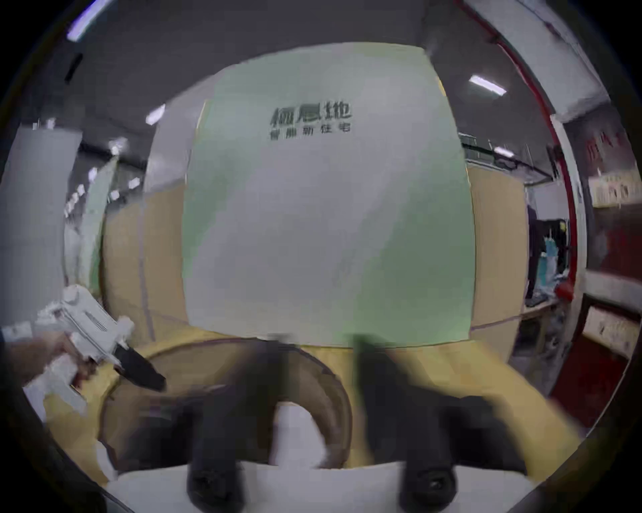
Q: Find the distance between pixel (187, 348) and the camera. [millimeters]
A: Its depth is about 511 mm.
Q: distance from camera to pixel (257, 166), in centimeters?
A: 60.8 cm.
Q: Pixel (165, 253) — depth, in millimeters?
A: Roughly 688 mm.
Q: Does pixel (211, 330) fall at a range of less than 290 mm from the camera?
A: No
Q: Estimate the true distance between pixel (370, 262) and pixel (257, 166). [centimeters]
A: About 51.1 cm, straight-line.
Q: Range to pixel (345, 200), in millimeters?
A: 568 mm, roughly.
